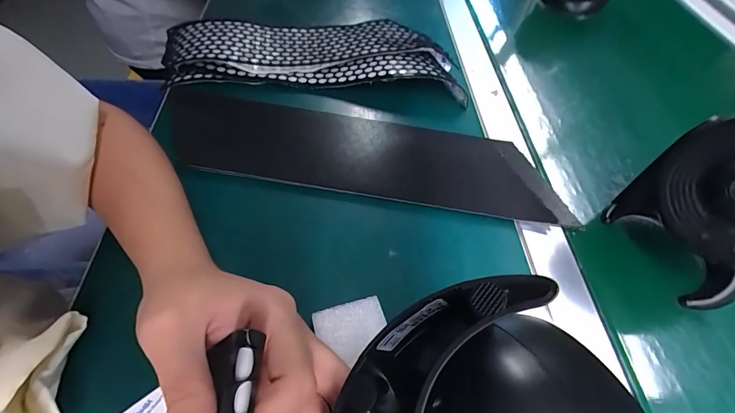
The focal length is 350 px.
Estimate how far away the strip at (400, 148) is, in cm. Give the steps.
Edge pixels: (170, 125), (551, 187)
Physical size ≈ 38.2 cm
Size in the image = √((551 - 170)² + (187 - 125)²) = 386 px
Distance = focal length · physical size / size in the image = 350 · 38.2 / 386 = 34.6 cm
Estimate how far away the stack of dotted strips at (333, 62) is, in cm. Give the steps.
Edge pixels: (165, 45), (452, 66)
Physical size ≈ 34.5 cm
Size in the image = √((452 - 165)² + (66 - 45)²) = 288 px
Distance = focal length · physical size / size in the image = 350 · 34.5 / 288 = 41.9 cm
